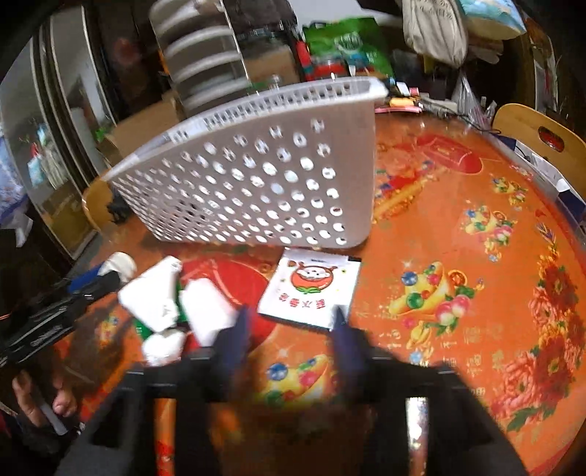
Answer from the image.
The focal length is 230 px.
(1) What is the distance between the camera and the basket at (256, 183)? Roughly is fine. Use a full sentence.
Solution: The distance between the lens and the basket at (256, 183) is 14 cm.
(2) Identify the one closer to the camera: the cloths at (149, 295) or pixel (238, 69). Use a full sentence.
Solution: When the cloths at (149, 295) and pixel (238, 69) are compared by distance to the camera, the closer is the cloths at (149, 295).
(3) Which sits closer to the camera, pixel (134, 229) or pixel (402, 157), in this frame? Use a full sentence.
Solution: Of pixel (134, 229) and pixel (402, 157), the camera is closer to pixel (402, 157).
